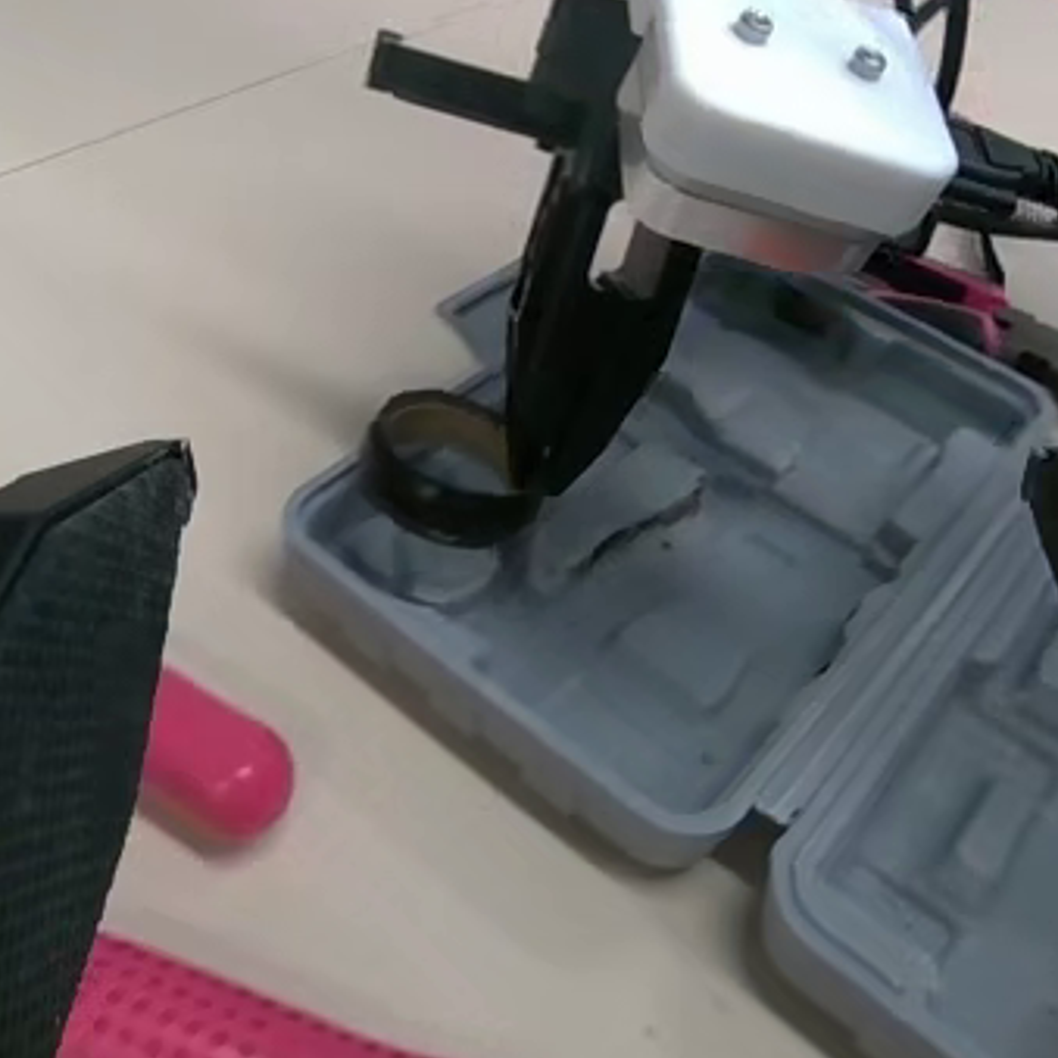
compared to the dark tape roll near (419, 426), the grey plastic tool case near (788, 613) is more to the right in this shot.
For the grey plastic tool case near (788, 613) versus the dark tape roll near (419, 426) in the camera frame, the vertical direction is down.
